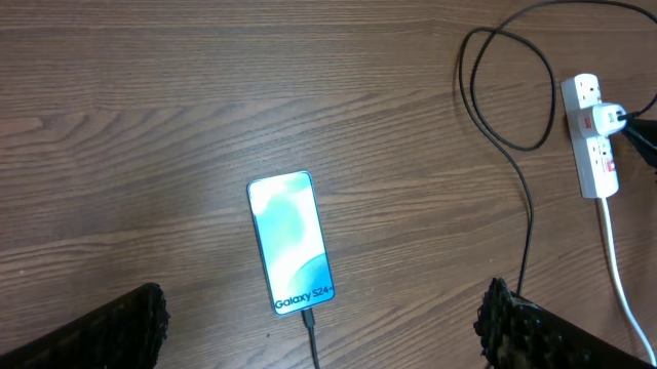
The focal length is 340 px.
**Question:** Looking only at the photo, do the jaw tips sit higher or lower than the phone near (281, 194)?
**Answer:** lower

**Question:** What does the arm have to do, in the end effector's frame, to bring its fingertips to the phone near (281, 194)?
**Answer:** left: 0.055 m / down: 0.108 m / forward: 0.274 m

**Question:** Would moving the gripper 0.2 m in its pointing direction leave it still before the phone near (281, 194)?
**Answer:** yes

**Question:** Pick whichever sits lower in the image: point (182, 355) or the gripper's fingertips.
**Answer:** point (182, 355)

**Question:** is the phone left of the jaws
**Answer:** yes

